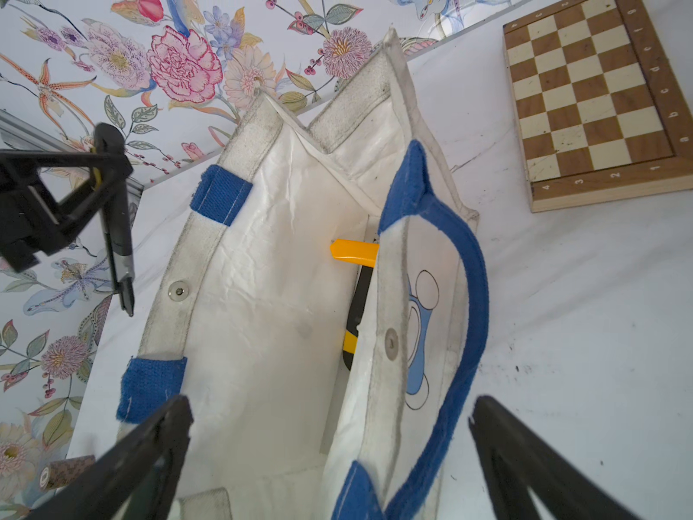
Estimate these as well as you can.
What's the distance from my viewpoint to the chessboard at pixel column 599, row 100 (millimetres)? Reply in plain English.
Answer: The estimated depth of the chessboard at pixel column 599, row 100 from the camera is 303 millimetres.
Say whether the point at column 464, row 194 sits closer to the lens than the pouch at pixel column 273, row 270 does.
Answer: nope
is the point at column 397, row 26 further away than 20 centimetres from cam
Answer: yep
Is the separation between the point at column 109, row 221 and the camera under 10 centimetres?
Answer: nope
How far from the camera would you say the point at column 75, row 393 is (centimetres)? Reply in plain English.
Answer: The point at column 75, row 393 sits 67.1 centimetres from the camera.
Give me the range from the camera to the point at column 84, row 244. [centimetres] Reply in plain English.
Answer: The depth of the point at column 84, row 244 is 71.3 centimetres.
